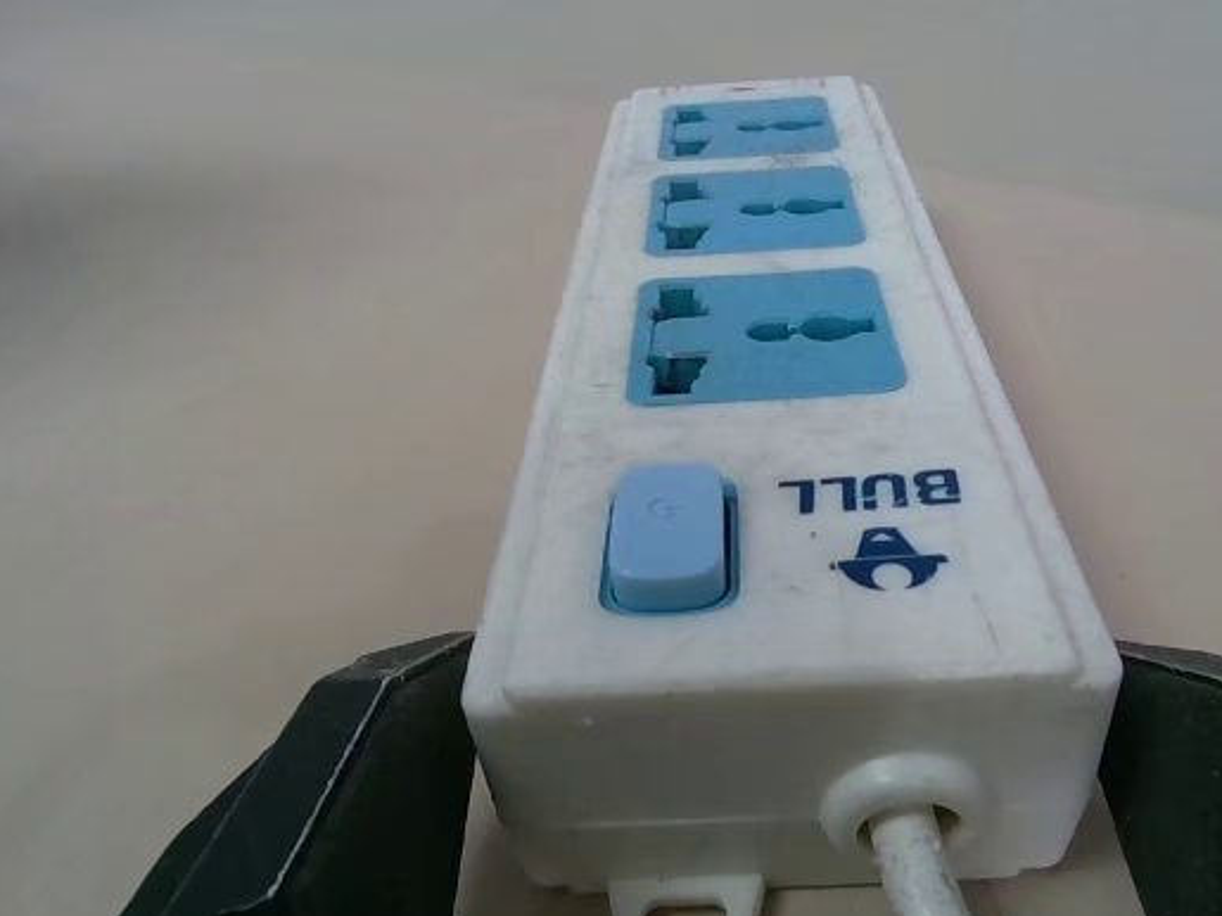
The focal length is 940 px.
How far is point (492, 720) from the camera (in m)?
0.076
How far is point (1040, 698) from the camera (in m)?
0.074
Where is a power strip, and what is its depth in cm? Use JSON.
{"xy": [791, 611], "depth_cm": 7.9}
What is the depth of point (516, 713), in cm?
7.5
